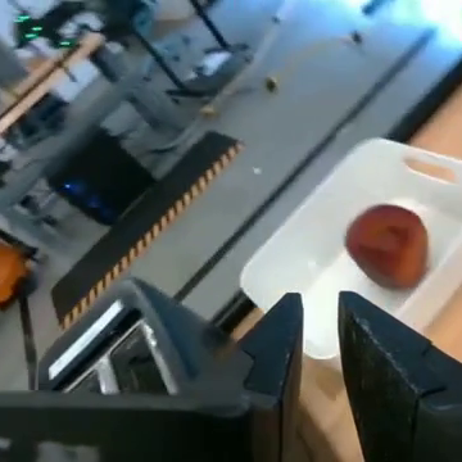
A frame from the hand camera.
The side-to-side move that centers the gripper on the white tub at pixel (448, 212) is 14.9 centimeters right.
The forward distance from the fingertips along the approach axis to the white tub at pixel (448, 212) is 28.0 centimeters.
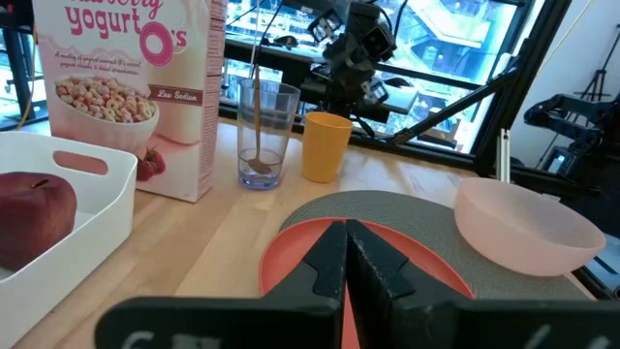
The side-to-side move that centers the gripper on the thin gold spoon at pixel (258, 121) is 8.4 centimeters left.
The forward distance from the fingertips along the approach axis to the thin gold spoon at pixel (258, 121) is 31.7 centimeters.
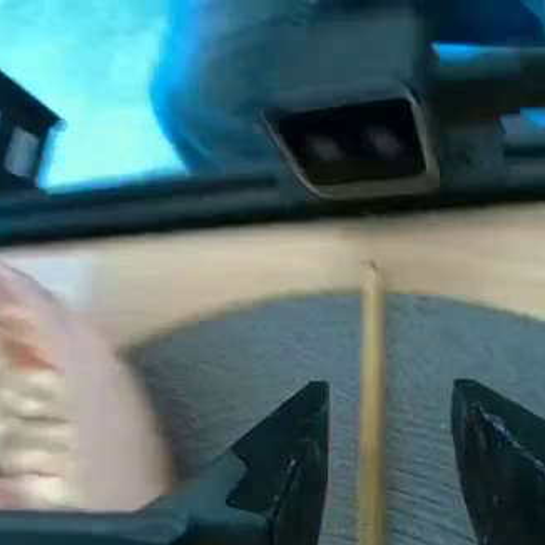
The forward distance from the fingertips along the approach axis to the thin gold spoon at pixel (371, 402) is 5.2 centimeters.
